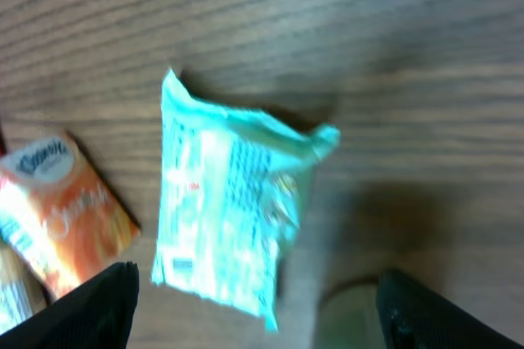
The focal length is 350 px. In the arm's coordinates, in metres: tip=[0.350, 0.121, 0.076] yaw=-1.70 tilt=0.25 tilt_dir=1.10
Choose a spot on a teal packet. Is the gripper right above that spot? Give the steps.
Teal packet: pixel (240, 161)
Where the gripper would land: (288, 193)
Error right in the image ≈ -0.022 m
Error up in the image ≈ 0.013 m
Image right, in the arm's axes = (cos(yaw), sin(yaw)) = (cos(-1.70), sin(-1.70)) = (-0.129, -0.992)
Image up, in the arm's axes = (-sin(yaw), cos(yaw)) = (0.992, -0.129)
Move = error right * image right + error up * image up = -0.022 * (-0.129, -0.992) + 0.013 * (0.992, -0.129) = (0.016, 0.020) m
Goal = tip + move = (0.350, 0.121) + (0.016, 0.020) = (0.366, 0.141) m
Distance to move = sqrt(0.016^2 + 0.020^2) = 0.026 m
Lined up (within 0.02 m)? 0.026 >= 0.02, so no
